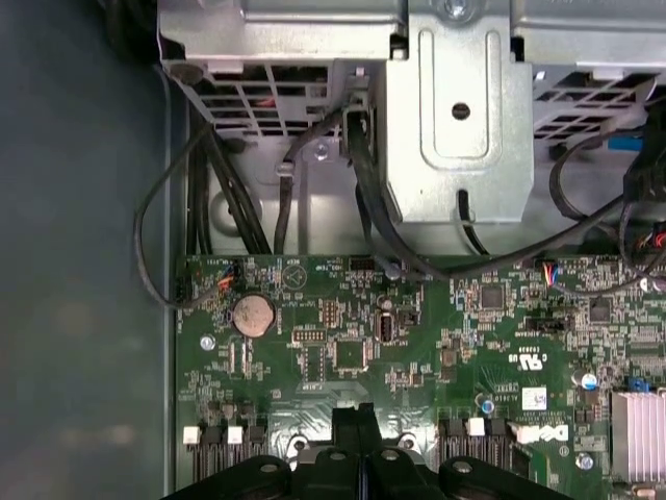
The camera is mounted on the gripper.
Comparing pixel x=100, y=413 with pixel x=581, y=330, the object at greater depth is pixel x=581, y=330.
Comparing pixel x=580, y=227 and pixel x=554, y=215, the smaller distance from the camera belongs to pixel x=580, y=227.
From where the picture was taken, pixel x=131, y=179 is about 16.7 centimeters away.
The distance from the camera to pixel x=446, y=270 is 19.7 centimeters.
